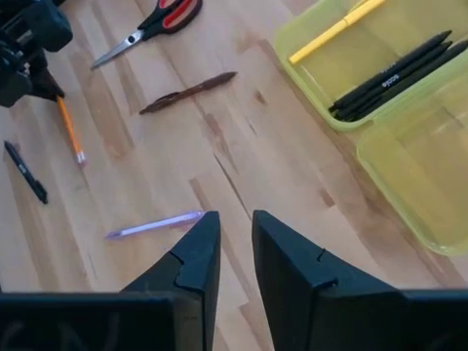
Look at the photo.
end effector lateral offset to the black pen near (435, 40): 22.2 centimeters to the right.
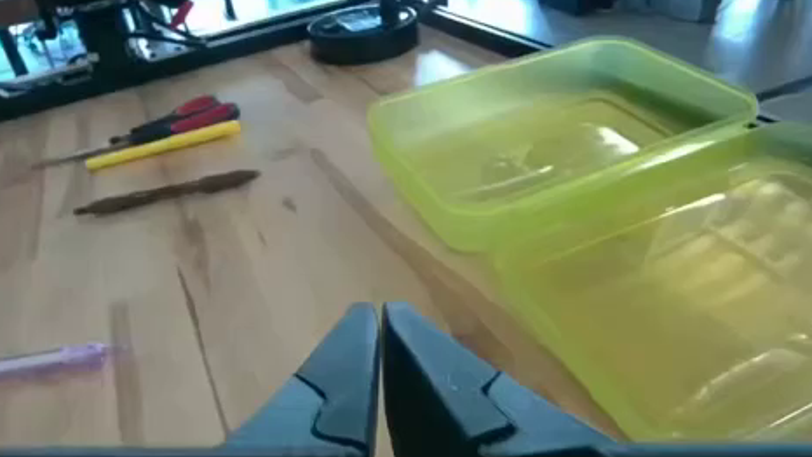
end effector lateral offset to the purple pen near (72, 358): 14.6 centimeters to the left.
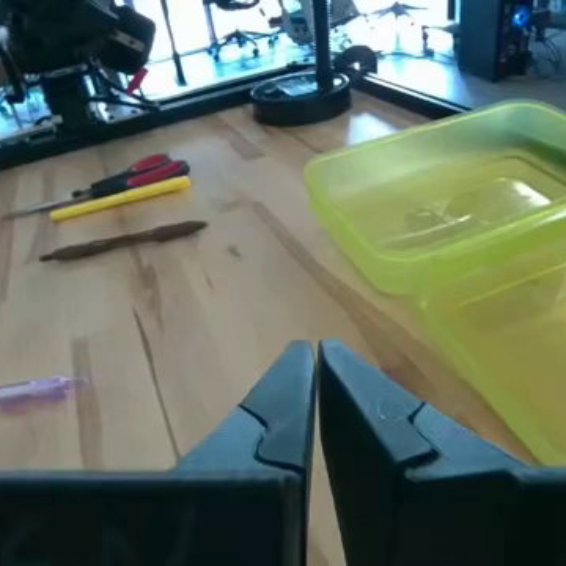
end effector lateral offset to the purple pen near (49, 387): 14.0 centimeters to the left.
